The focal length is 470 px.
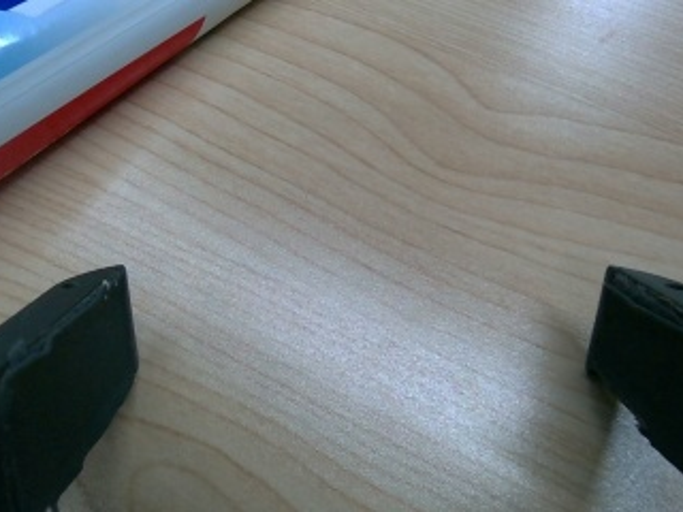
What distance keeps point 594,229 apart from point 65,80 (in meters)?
0.132

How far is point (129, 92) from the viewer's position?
12.9 cm

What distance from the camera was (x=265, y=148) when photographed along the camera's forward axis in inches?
4.82

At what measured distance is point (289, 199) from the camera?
116 mm

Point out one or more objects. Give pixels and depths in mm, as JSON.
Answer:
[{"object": "toothpaste tube", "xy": [5, 73], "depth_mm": 98}]

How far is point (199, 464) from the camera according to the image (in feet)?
0.291

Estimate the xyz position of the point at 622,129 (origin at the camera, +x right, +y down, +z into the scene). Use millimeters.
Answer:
(77, -35, 130)

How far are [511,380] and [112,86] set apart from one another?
0.119 meters

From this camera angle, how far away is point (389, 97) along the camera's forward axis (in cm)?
13.2

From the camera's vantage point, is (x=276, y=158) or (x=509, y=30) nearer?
(x=276, y=158)

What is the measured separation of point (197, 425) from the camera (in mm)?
92

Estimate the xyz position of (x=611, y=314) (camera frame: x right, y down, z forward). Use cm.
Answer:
(4.5, 1.0, 8.0)

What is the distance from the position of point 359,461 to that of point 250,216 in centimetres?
6.1

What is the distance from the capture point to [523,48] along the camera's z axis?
143 millimetres

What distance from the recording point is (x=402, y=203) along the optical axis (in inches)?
4.59

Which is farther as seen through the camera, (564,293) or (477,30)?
(477,30)

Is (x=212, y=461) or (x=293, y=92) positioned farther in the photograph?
(x=293, y=92)

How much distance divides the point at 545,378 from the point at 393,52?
0.100 metres
